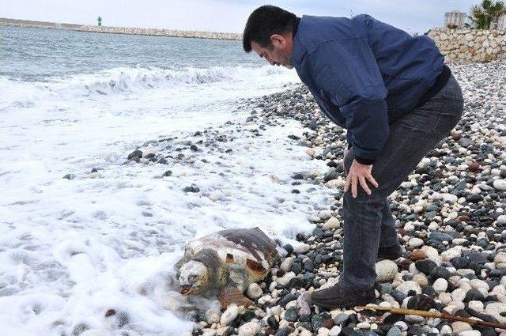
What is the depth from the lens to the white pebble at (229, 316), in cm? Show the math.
Opposite edges: (237, 305), (220, 325)
Actual size parallel to the image plane ~ 18.1 cm
Size in the image = sqrt((237 - 220)**2 + (325 - 305)**2) = 26 px
Focal length ~ 450 px
Depth = focal length * actual size / size in the image = 450 * 18.1 / 26 = 313.3 cm
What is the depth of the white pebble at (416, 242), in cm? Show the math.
Opposite edges: (407, 243), (424, 243)
Actual size parallel to the image plane ~ 14.2 cm
Size in the image = 424 - 407 = 17 px
Depth = focal length * actual size / size in the image = 450 * 14.2 / 17 = 375.9 cm
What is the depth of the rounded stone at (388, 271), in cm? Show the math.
Opposite edges: (386, 259), (386, 282)
Actual size parallel to the image plane ~ 16.4 cm
Size in the image = 282 - 259 = 23 px
Depth = focal length * actual size / size in the image = 450 * 16.4 / 23 = 320.9 cm
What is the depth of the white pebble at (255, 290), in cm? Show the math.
Opposite edges: (254, 282), (254, 299)
Actual size parallel to the image plane ~ 12.7 cm
Size in the image = 299 - 282 = 17 px
Depth = focal length * actual size / size in the image = 450 * 12.7 / 17 = 336.2 cm
